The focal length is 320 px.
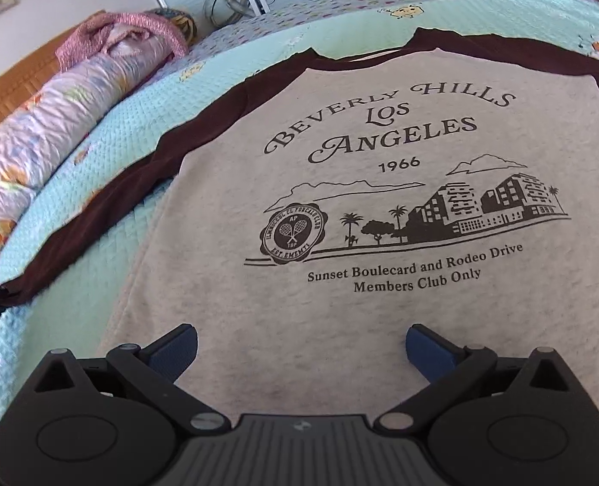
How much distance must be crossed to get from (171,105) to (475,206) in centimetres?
60.2

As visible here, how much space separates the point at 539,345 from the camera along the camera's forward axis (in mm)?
103

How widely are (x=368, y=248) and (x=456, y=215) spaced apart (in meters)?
0.05

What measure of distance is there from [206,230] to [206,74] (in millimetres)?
565

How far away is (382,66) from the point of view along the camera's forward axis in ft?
1.03

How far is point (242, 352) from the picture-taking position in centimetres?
15.8

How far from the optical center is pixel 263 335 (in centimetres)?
16.0

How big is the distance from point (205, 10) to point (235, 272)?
8.253ft

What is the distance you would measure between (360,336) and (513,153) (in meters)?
0.16

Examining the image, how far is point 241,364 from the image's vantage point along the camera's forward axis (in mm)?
154

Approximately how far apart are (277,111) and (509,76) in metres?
0.25

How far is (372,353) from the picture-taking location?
0.438 ft

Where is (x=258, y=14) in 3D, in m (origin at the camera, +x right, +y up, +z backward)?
(-0.298, 1.639, -1.857)

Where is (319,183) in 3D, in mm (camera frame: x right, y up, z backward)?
(14, 41, -220)

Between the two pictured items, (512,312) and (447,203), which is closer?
(512,312)

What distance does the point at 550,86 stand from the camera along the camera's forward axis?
0.668 feet

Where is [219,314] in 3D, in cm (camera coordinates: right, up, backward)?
(-4.7, -4.1, -18.0)

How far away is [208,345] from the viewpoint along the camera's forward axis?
16.8cm

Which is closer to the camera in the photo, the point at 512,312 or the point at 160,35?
the point at 512,312

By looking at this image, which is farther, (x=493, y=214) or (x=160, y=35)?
(x=160, y=35)

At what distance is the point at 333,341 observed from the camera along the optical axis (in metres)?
0.14

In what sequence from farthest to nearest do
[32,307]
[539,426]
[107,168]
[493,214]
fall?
[107,168] > [32,307] > [493,214] > [539,426]

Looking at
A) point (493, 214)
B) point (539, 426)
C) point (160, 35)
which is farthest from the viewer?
point (160, 35)
